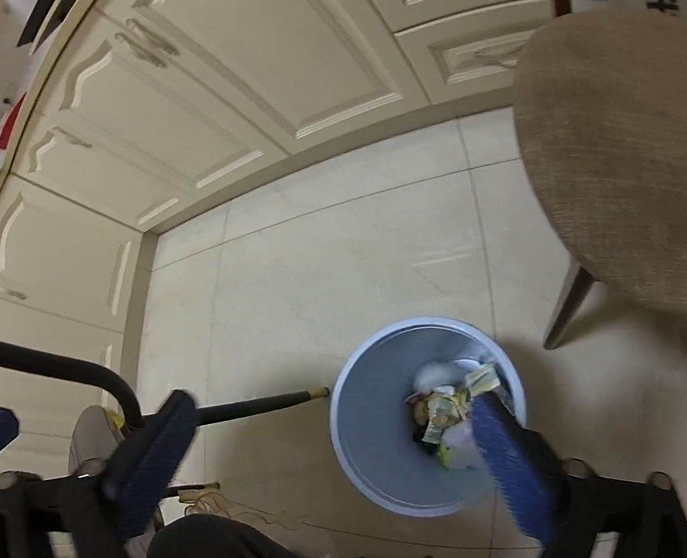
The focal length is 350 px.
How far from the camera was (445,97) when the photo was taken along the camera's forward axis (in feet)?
2.330

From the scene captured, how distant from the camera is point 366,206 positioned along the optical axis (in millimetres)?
858

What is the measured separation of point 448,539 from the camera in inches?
20.24

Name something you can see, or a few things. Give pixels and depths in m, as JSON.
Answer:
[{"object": "bin", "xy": [369, 444], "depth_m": 0.475}, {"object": "trash", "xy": [440, 410], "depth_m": 0.571}]

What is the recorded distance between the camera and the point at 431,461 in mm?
540

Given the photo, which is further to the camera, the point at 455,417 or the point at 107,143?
the point at 107,143

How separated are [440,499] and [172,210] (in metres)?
1.212

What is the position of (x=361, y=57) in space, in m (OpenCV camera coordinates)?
(0.040, -0.458, 0.617)

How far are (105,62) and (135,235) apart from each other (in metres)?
0.863

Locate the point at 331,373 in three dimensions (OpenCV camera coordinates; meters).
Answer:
(-0.027, 0.211, 0.766)

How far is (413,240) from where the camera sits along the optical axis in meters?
0.765

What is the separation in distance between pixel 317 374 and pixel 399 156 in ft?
1.886

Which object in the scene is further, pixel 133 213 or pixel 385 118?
pixel 133 213

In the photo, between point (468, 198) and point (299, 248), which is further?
point (299, 248)

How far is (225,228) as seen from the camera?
1.125 metres

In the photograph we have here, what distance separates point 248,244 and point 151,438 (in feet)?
3.280

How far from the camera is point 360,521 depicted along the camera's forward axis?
61.2 cm

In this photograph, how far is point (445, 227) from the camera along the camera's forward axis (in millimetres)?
735
